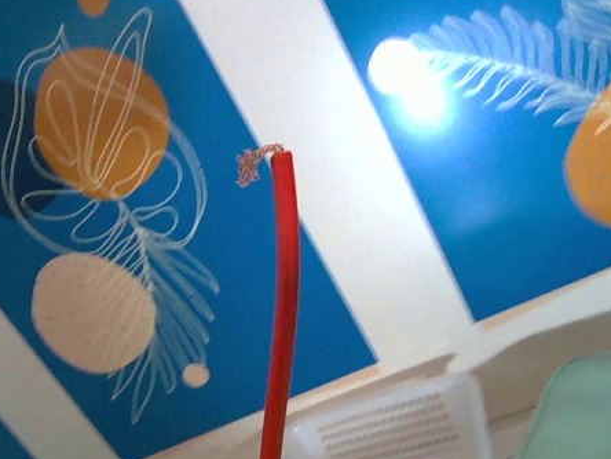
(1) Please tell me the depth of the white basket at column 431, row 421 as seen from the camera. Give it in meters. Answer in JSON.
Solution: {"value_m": 0.645}
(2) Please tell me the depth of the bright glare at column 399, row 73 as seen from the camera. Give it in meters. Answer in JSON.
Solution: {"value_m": 0.546}
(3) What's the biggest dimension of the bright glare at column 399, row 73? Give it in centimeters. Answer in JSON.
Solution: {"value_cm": 9.5}
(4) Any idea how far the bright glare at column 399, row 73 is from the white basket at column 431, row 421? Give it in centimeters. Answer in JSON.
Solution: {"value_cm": 39.0}
